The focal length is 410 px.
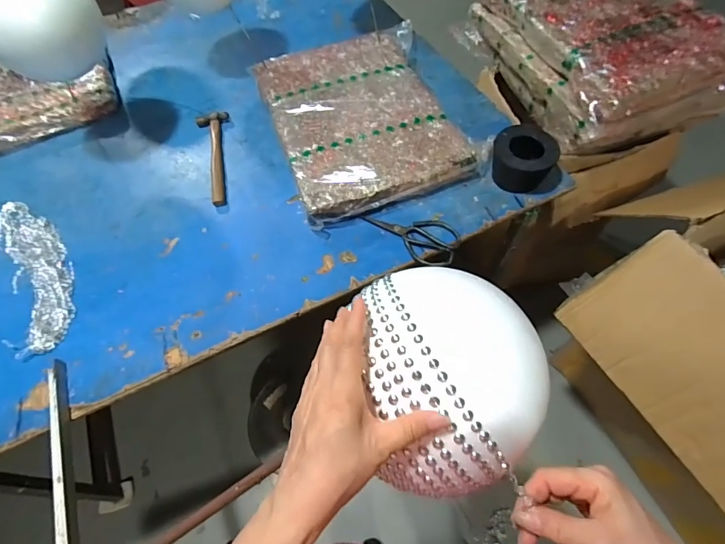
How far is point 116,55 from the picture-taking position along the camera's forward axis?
3.775 feet

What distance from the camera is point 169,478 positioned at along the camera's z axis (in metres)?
1.259

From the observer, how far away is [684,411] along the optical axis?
74.1 centimetres

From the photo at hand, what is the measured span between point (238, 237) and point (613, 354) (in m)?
0.758

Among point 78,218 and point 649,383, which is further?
point 78,218

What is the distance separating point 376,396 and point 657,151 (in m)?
1.015

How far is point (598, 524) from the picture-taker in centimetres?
28.5

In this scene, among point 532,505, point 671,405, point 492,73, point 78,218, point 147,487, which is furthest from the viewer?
point 147,487

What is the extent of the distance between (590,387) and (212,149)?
49.39 inches

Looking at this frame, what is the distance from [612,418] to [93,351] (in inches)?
52.64

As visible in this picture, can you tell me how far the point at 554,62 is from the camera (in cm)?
90.3

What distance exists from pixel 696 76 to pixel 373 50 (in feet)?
2.243

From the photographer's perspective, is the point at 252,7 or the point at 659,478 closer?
the point at 659,478

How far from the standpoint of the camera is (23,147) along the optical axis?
977 mm

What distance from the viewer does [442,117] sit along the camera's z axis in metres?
0.869

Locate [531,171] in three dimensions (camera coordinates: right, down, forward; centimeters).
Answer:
(33.5, -20.0, 81.4)

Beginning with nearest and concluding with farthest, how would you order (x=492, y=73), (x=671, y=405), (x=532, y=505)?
(x=532, y=505) < (x=671, y=405) < (x=492, y=73)

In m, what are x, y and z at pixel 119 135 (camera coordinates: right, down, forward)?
(-0.598, -0.337, 0.989)

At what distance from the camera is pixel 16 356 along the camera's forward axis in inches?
26.70

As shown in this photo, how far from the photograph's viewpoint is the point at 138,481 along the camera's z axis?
4.105 feet

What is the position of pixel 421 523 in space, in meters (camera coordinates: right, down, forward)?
(0.166, 0.713, 1.182)

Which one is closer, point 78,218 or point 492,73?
point 78,218

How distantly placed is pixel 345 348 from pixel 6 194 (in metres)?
1.021
